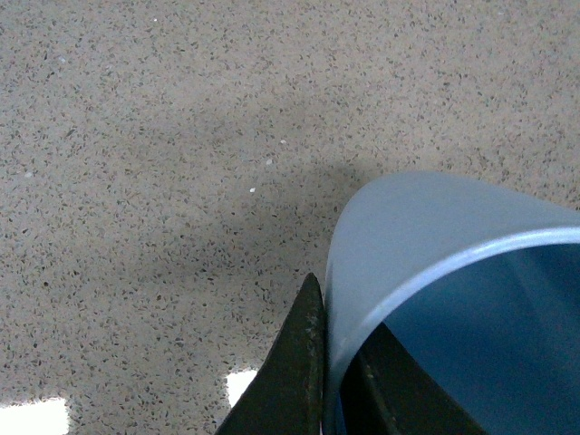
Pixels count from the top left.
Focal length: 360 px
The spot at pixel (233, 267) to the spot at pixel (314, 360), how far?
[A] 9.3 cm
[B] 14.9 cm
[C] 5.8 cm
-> B
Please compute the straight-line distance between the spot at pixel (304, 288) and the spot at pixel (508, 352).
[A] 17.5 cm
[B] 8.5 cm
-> B
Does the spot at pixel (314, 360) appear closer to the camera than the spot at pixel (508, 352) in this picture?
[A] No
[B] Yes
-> B
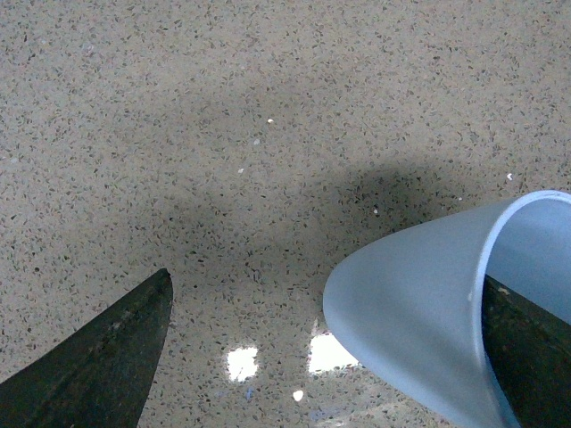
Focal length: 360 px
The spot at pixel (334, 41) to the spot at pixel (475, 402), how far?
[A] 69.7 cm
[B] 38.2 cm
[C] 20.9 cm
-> C
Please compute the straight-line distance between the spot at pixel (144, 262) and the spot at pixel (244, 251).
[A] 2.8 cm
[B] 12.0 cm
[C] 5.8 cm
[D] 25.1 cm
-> C
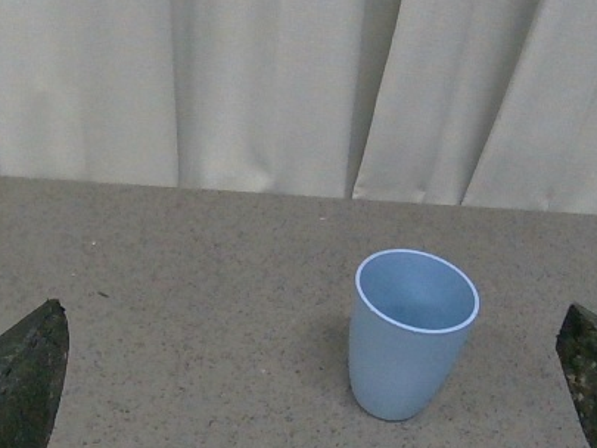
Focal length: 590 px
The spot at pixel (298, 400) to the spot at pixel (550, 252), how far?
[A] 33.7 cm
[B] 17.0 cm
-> A
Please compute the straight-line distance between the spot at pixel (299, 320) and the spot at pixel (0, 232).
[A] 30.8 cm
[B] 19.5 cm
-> A
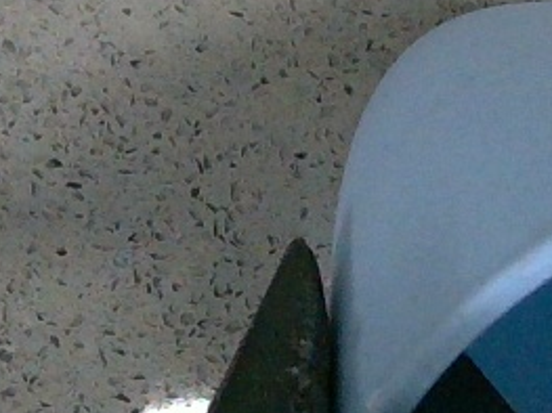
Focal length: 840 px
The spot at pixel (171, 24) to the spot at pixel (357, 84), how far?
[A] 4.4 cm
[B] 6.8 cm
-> A
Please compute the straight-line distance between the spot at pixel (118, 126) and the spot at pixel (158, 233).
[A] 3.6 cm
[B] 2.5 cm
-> B
